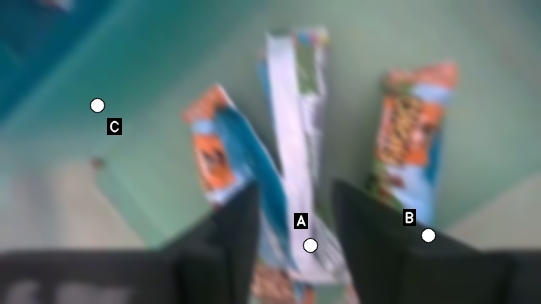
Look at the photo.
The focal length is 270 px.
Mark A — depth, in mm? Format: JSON {"result_mm": 127}
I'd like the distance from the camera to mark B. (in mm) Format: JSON {"result_mm": 63}
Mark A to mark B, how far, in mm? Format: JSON {"result_mm": 71}
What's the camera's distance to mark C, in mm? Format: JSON {"result_mm": 178}
